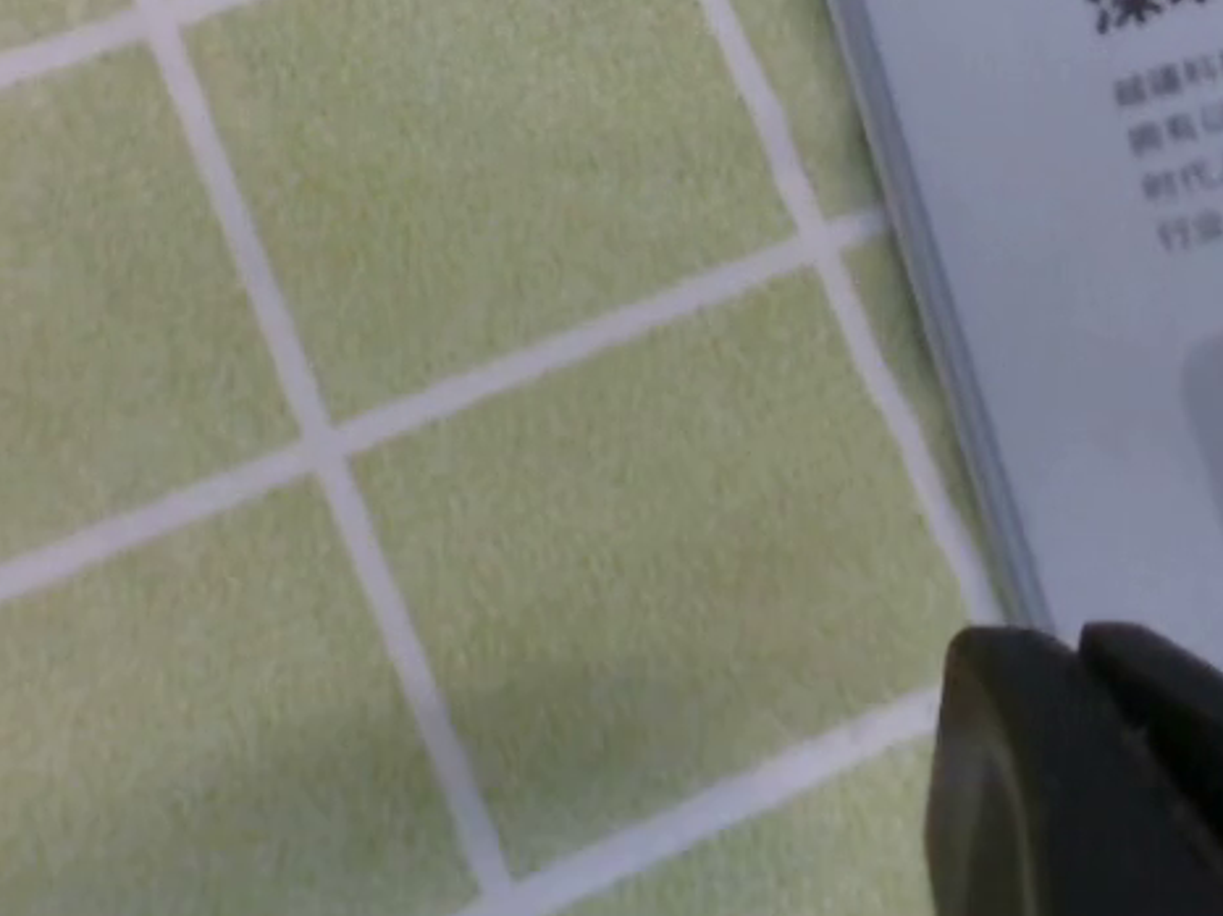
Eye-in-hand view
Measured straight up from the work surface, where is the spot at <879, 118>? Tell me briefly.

Measured up from the work surface, the spot at <879, 118> is at 0 millimetres.

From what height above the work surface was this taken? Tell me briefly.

The camera is 145 millimetres above the work surface.

